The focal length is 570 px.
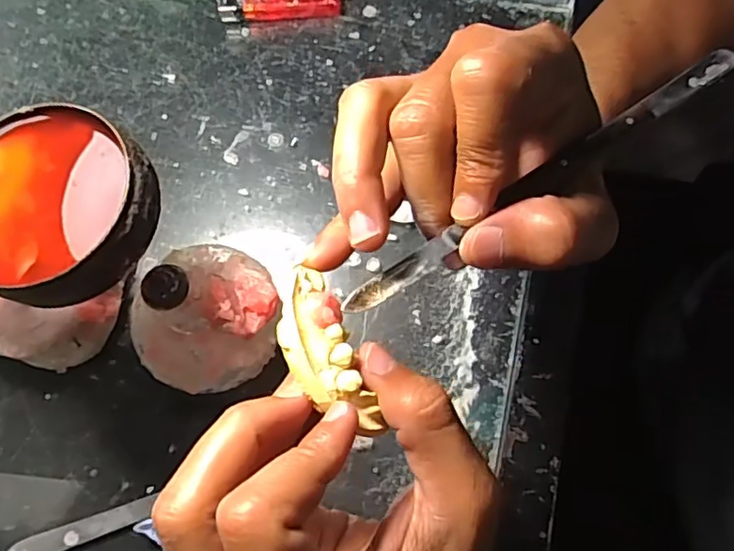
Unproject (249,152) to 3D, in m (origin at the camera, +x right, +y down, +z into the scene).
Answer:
(-0.075, -0.078, 0.367)

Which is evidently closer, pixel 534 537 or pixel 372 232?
pixel 372 232

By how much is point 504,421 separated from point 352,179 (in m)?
0.197

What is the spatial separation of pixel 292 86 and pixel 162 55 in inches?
3.65

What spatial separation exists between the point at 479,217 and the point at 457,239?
0.45 inches

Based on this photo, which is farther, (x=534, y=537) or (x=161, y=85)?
(x=161, y=85)

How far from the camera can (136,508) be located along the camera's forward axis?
1.001 ft

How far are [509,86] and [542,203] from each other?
1.53 inches

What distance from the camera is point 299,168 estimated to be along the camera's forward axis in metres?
0.363

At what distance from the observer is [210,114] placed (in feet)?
1.234

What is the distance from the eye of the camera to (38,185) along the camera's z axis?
222 millimetres

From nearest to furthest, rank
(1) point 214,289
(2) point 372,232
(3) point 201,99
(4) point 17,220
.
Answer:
(2) point 372,232 → (4) point 17,220 → (1) point 214,289 → (3) point 201,99

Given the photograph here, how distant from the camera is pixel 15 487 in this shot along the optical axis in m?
0.414

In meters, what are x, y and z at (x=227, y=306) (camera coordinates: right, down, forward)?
(-0.063, 0.014, 0.261)

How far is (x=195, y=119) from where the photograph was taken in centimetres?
37.6

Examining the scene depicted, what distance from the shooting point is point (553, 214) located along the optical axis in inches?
7.01

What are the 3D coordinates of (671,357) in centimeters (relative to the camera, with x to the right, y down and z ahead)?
(24.6, 6.6, 46.2)

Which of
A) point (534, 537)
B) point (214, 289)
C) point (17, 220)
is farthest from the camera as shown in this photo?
point (534, 537)

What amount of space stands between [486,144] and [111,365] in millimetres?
257

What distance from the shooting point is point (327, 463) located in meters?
0.161

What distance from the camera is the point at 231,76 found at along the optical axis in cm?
38.4

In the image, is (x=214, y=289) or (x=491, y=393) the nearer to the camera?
(x=214, y=289)

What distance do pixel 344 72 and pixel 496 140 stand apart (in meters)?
0.236
